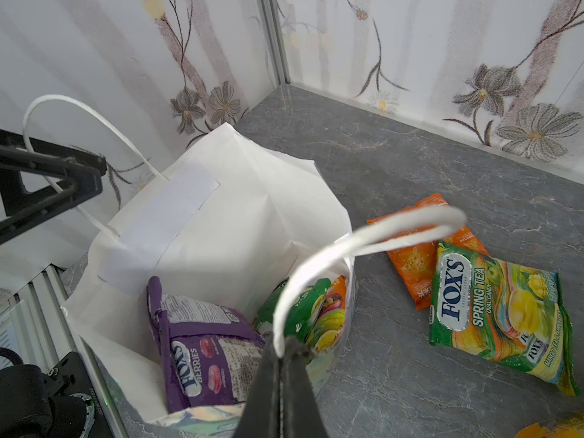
Input: Checking: how far is the surface at (x=413, y=10) from my camera right now?
A: 98.4 centimeters B: 10.0 centimeters C: 45.9 centimeters D: 21.4 centimeters
Output: C: 45.9 centimeters
Input: I'd like the distance from the camera to the surface at (x=390, y=42).
A: 133.5 centimeters B: 213.8 centimeters C: 52.0 centimeters D: 83.3 centimeters
Output: C: 52.0 centimeters
Input: I'd like the distance from the camera to the surface at (x=143, y=94).
A: 121.1 centimeters B: 52.3 centimeters C: 184.3 centimeters D: 79.6 centimeters
Output: B: 52.3 centimeters
Input: Pick the farther one: the surface at (x=554, y=248) or the surface at (x=582, y=337).
A: the surface at (x=582, y=337) B: the surface at (x=554, y=248)
Output: B: the surface at (x=554, y=248)
Input: what is distance of the surface at (x=217, y=335) to the camera
A: 14.8 centimeters B: 22.3 centimeters C: 33.6 centimeters D: 50.7 centimeters
Output: B: 22.3 centimeters
Input: Give me the depth of the surface at (x=403, y=44).
A: 50.9 centimeters B: 73.4 centimeters C: 105.7 centimeters D: 152.4 centimeters
Output: A: 50.9 centimeters
Input: What is the direct line distance between the surface at (x=390, y=42) and the surface at (x=217, y=335)?
A: 58.2 centimeters B: 31.5 centimeters C: 107.5 centimeters D: 198.4 centimeters
Output: A: 58.2 centimeters
Input: Determine the distance from the surface at (x=582, y=337) to the surface at (x=554, y=248).
A: 11.4 centimeters B: 22.0 centimeters
Output: A: 11.4 centimeters
